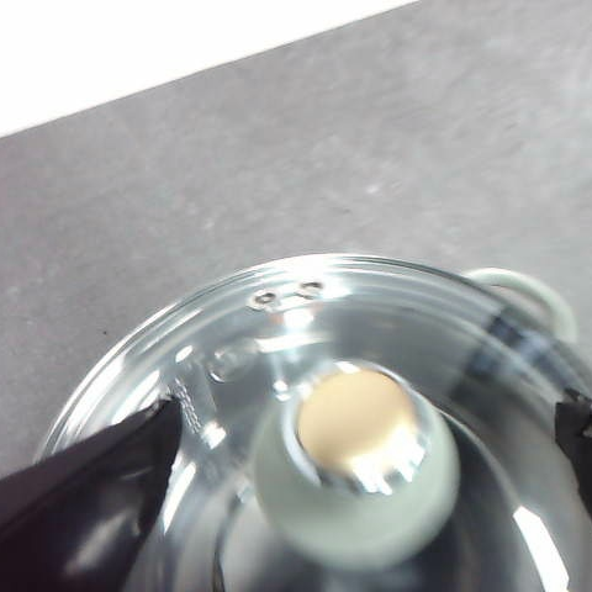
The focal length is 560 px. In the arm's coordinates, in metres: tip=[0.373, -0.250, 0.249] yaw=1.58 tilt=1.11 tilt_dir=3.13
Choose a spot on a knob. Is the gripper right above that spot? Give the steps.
Knob: pixel (357, 463)
Where the gripper would land: (366, 514)
Gap right in the picture ≈ -0.003 m
Gap up in the picture ≈ 0.007 m
Picture right, in the arm's axes = (cos(yaw), sin(yaw)) = (cos(1.58), sin(1.58)) = (-0.009, 1.000)
Picture up, in the arm's axes = (-sin(yaw), cos(yaw)) = (-1.000, -0.009)
Move = gap right · picture right + gap up · picture up = -0.003 · (-0.009, 1.000) + 0.007 · (-1.000, -0.009) = (-0.007, -0.003) m
Goal = tip + move = (0.373, -0.250) + (-0.007, -0.003) = (0.366, -0.253) m
Distance to move = √((-0.007)² + (-0.003)²) = 0.008 m
Lined up (within 0.02 m)? 0.008 < 0.02, so yes
